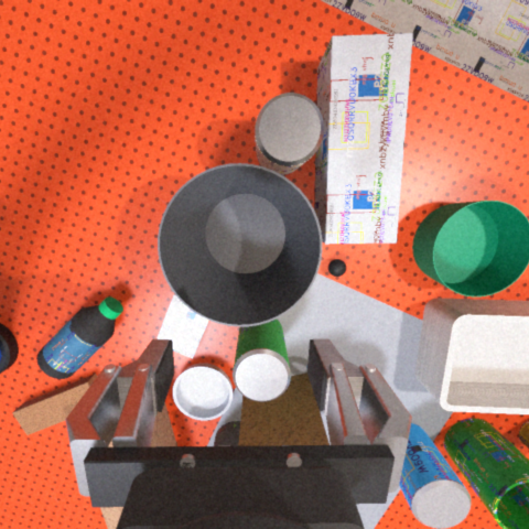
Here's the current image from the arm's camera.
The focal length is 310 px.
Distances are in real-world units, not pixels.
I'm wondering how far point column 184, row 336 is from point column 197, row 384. 9 centimeters
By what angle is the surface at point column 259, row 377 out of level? 0°
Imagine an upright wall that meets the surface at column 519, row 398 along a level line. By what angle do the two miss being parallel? 0°
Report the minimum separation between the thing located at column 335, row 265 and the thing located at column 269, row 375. 10 centimeters
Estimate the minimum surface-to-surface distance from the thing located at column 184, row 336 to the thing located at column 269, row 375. 5 centimeters
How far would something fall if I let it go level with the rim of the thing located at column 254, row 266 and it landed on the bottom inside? 13 centimeters
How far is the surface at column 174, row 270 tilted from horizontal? 84°
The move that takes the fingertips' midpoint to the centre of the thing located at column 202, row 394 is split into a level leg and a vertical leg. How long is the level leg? 22 centimeters
